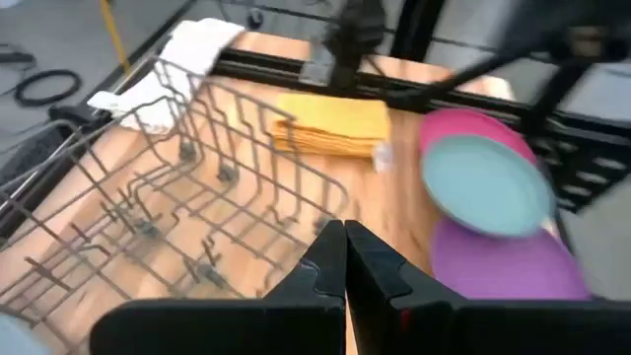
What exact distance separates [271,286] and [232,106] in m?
0.343

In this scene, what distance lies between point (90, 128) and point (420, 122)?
562 mm

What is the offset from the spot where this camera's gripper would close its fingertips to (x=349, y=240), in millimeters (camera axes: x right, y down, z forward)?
(-1, -2, -21)

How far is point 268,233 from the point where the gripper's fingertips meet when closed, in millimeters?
331

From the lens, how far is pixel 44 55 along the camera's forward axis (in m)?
1.915

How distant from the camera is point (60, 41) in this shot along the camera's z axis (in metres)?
2.021

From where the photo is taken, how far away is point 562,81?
51.3cm

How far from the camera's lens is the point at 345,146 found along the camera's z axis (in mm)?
504

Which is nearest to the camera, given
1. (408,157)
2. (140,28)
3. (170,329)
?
(170,329)

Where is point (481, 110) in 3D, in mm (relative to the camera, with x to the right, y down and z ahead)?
(318, -135, 618)

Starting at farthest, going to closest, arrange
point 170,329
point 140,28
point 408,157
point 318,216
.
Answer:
1. point 140,28
2. point 408,157
3. point 318,216
4. point 170,329

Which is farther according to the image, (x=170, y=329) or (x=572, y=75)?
(x=572, y=75)

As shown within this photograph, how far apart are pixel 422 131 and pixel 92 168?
528mm

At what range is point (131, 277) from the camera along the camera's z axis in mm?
371

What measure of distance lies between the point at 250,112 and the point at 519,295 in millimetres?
494

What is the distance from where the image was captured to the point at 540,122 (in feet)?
1.881

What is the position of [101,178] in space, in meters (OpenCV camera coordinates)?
(-0.312, -0.002, 0.455)

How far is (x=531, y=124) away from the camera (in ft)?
1.912

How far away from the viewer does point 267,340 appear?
0.120 ft

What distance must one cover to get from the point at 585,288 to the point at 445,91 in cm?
36.0

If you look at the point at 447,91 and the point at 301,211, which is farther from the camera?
the point at 447,91

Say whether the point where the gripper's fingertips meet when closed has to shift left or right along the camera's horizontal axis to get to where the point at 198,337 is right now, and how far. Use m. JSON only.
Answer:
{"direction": "left", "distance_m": 0.024}

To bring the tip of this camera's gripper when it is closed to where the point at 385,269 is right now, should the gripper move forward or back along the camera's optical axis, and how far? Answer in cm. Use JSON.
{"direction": "back", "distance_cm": 3.9}

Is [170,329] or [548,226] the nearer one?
[170,329]

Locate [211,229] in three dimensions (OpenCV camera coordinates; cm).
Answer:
(-14.1, 6.5, 42.2)

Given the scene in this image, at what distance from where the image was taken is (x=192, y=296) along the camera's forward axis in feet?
1.187

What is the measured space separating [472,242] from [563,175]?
1.153ft
